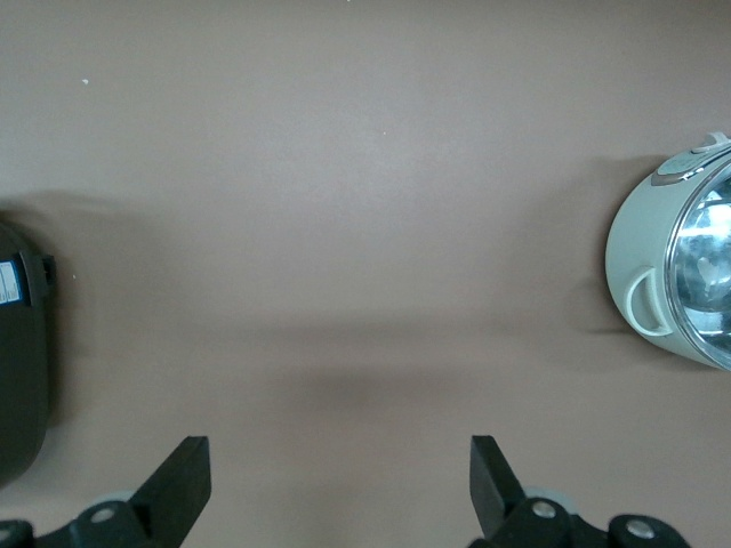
how about the surface at [567, 200], is it farther than 80 cm from the camera
(Y/N)
N.
How far off is the surface at [506, 89] from whoever took this picture? Give it in cm. Reply in plain English.
The camera's distance to the surface at [506, 89] comes out to 53.7 cm.
How far is the surface at [298, 262] to the surface at [639, 107]? Give it in cm. Reply in plain English.
The direct distance between the surface at [298, 262] and the surface at [639, 107] works out to 46.2 cm.
Where along the depth axis is the surface at [580, 324], counting from the camera? Give it in cm. Reply in plain English.
The surface at [580, 324] has a depth from the camera of 57.1 cm.
How far away from the viewer does the surface at [27, 34] sit? Give it in cm. Reply in plain English.
In this image, the depth of the surface at [27, 34] is roughly 53.2 cm.
Compute the norm of the vector from the surface at [567, 200] to the surface at [506, 89]. Give it in cm. Reply in plain English.
The actual distance between the surface at [567, 200] and the surface at [506, 89] is close to 15.6 cm.
